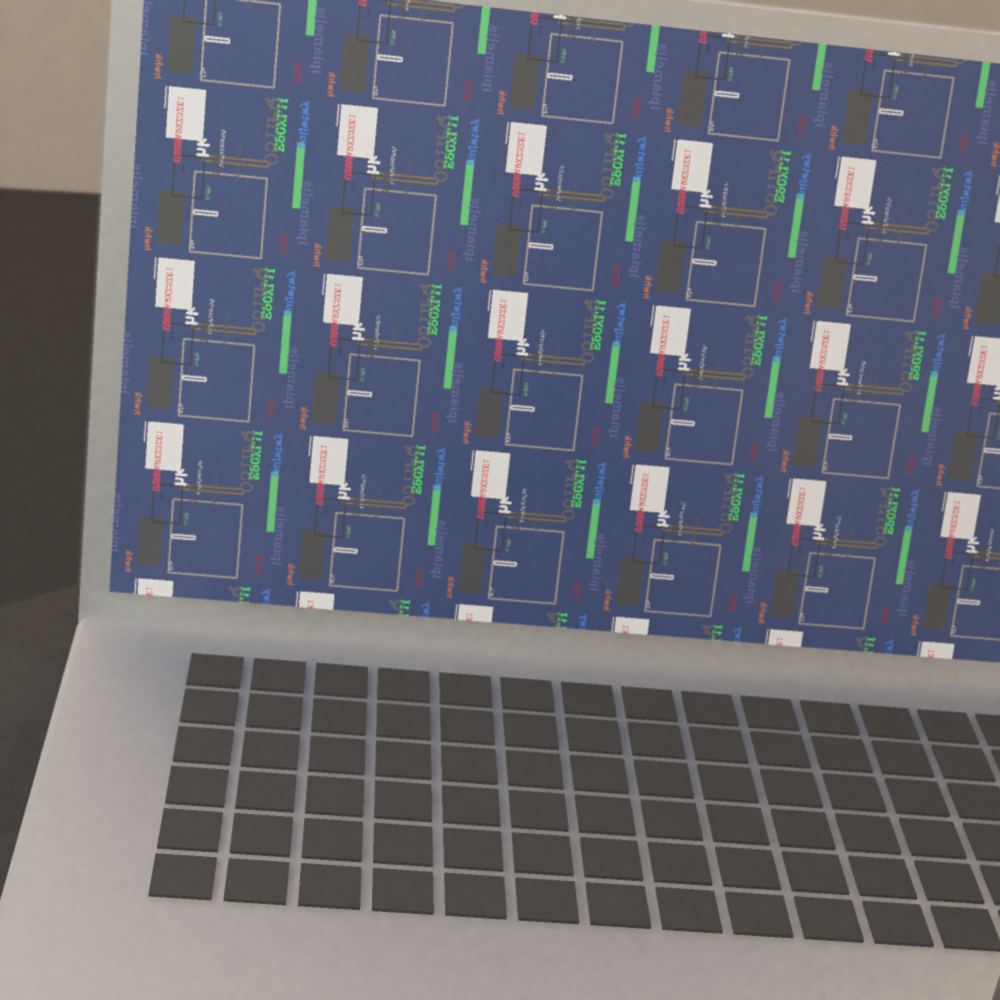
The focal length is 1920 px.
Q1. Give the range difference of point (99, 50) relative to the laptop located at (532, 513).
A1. 258.9 cm.

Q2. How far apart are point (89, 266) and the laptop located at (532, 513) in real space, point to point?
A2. 253.8 cm.

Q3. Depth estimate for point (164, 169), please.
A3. 56.2 cm.

